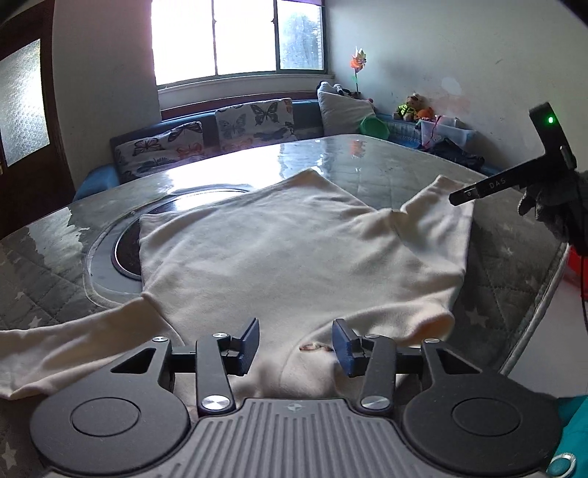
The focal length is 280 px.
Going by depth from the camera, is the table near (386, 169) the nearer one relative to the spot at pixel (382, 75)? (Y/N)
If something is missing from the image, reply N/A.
Y
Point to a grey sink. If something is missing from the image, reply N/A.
N/A
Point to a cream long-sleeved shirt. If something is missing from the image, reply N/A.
(279, 250)
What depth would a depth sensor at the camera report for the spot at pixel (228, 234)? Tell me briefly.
The distance between the lens and the spot at pixel (228, 234) is 32.5 cm.
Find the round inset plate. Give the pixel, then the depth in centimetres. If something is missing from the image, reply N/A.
(129, 251), 30.9 cm
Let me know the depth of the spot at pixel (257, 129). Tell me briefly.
The distance from the camera to the spot at pixel (257, 129) is 187.3 cm.
